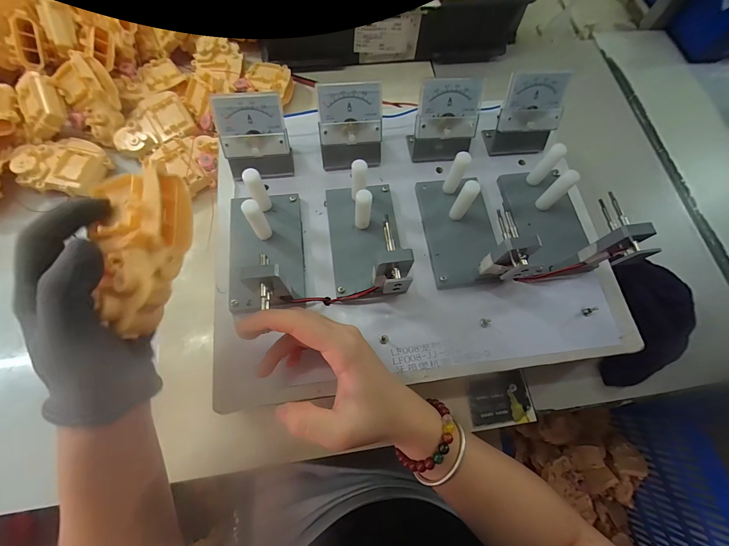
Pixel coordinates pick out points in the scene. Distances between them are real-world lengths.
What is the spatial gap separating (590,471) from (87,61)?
131.3cm

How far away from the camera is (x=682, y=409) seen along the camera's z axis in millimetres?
708

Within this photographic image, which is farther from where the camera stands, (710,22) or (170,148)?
(710,22)

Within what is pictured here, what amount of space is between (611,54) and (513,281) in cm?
53.4

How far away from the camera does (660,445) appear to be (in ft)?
2.57

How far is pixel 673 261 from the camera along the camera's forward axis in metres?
0.48

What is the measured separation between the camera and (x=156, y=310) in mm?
188

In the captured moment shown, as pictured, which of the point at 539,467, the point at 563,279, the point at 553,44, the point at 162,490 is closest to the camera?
the point at 162,490

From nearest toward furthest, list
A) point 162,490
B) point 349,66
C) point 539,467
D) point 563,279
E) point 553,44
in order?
point 162,490 → point 563,279 → point 349,66 → point 553,44 → point 539,467

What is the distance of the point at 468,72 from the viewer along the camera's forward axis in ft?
1.73

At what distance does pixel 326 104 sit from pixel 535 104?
21.9 centimetres

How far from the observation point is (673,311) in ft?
1.09

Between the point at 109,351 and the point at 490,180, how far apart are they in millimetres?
383

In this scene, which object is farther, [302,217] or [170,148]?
[170,148]

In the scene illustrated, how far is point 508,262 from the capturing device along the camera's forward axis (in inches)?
10.19

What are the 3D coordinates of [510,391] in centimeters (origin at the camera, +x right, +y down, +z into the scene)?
(16.2, 13.1, 34.4)

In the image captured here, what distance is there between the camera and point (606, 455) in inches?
32.96

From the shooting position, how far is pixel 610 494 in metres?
0.83

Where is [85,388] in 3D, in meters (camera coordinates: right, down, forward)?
(-0.159, 0.066, 0.178)

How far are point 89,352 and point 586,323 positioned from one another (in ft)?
1.29

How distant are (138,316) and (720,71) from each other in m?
0.94

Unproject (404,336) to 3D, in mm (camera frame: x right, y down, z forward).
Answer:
(37, 59, 292)

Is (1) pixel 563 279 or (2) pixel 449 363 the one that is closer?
(2) pixel 449 363
